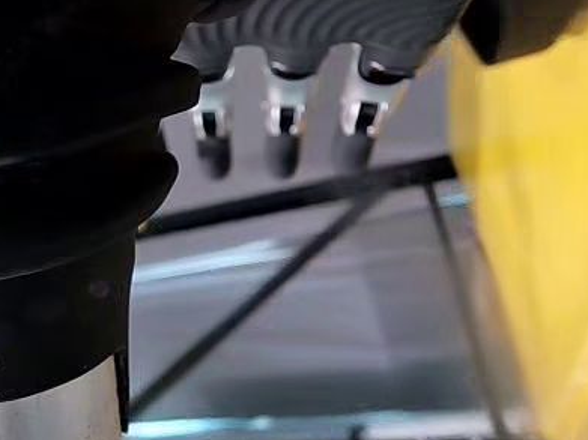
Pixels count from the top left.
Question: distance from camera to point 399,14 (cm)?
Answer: about 10.1 cm

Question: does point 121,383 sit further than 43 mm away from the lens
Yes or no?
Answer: yes

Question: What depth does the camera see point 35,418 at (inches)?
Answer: about 2.8 in

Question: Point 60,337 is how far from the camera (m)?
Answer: about 0.067 m

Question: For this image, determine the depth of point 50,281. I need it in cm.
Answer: about 6.1 cm

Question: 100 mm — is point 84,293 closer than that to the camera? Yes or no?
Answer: yes

